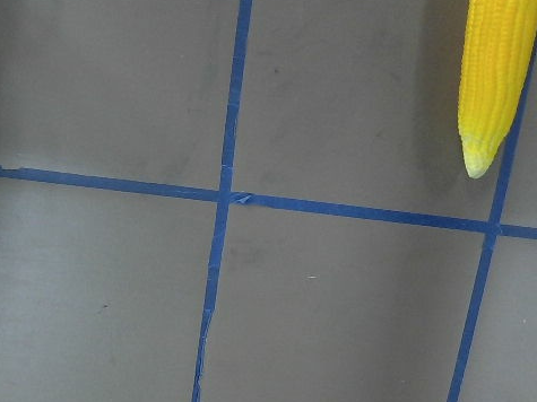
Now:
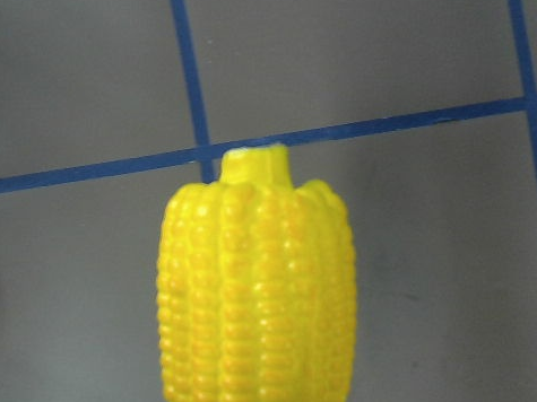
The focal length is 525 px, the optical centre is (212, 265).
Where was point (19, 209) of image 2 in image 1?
out of view
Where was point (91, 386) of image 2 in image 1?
[109, 73]
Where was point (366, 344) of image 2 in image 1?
[346, 106]
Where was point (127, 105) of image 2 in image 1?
out of view
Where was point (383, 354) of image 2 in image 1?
[357, 118]
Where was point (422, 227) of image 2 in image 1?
[424, 16]
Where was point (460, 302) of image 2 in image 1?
[434, 92]
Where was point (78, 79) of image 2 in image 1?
out of view
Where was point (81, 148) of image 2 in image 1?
out of view
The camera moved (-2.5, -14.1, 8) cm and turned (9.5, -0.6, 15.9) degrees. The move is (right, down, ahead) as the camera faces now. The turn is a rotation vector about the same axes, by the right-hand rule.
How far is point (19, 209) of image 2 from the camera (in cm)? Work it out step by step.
Match in image 1: out of view, so can't triangulate
Estimated depth ≈ 36.1 cm
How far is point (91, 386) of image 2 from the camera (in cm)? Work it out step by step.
Match in image 1: (109, 73)
Lens distortion: small
With the camera's turn undone = (109, 73) rotated by (-9.5, 0.6, -15.9) degrees = (84, 199)
Disparity in y = 199 - 386 = -187 px
Pixels from centre = 199 - 265 = -66 px
Depth = (focal length * move down - pixels from centre * move ahead) / disparity = (525 * (-14.1) - (-66) * 8) / (-187) = (-7402.5 - (-528)) / (-187) = -6874.5 / (-187) = 36.8 cm
